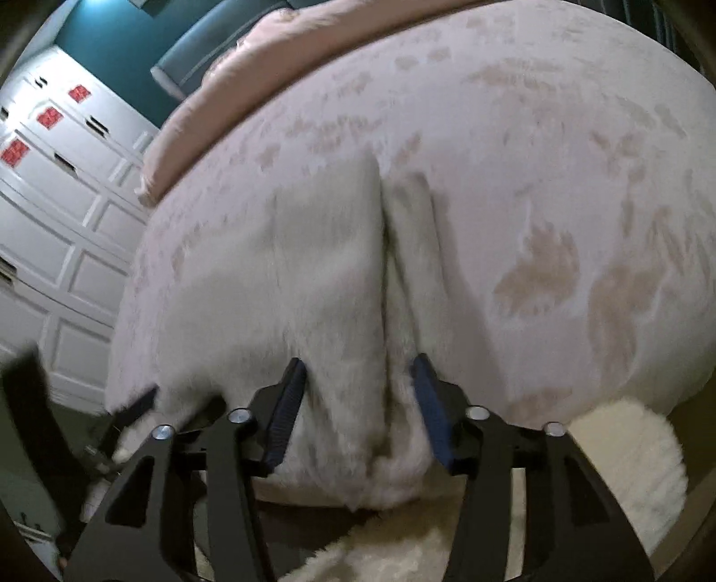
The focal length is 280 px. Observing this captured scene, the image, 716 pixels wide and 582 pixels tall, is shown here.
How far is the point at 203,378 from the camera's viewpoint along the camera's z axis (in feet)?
0.507

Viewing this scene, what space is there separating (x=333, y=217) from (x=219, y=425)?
0.436 feet

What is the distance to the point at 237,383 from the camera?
147 mm

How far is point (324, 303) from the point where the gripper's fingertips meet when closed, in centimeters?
3.7

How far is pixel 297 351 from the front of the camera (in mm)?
136

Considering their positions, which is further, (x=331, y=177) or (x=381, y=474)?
(x=331, y=177)

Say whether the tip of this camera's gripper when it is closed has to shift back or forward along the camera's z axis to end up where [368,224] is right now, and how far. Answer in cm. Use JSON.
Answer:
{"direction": "forward", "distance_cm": 2.5}

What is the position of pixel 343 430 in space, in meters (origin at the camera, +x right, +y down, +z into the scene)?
(-0.007, 0.062, 0.112)

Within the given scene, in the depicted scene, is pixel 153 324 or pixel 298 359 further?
pixel 153 324

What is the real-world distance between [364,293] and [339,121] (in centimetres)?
33.5

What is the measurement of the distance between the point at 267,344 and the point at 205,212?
45.4cm

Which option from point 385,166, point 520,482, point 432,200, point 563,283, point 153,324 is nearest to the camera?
point 520,482

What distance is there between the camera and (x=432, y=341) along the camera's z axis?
129 millimetres

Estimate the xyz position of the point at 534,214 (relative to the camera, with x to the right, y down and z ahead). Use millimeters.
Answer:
(125, -55, 163)

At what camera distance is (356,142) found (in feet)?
0.992

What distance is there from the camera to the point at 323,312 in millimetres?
137

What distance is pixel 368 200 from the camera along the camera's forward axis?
16.3 cm

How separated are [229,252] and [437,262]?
16.5cm

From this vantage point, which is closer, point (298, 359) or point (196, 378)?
point (298, 359)

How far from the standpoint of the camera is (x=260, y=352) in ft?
0.478

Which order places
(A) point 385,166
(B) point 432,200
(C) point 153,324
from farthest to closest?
1. (C) point 153,324
2. (A) point 385,166
3. (B) point 432,200

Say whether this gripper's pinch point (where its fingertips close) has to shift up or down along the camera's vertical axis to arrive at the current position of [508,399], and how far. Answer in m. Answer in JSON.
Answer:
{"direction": "down", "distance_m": 0.025}

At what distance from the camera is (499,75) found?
24.1cm

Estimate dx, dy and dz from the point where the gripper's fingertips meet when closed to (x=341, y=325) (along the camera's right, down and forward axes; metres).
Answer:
(-0.010, -0.020, 0.002)

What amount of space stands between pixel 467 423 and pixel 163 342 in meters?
0.241

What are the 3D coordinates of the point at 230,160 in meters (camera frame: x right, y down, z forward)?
(-0.299, -0.303, 0.539)

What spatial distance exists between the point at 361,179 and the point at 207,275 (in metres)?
0.148
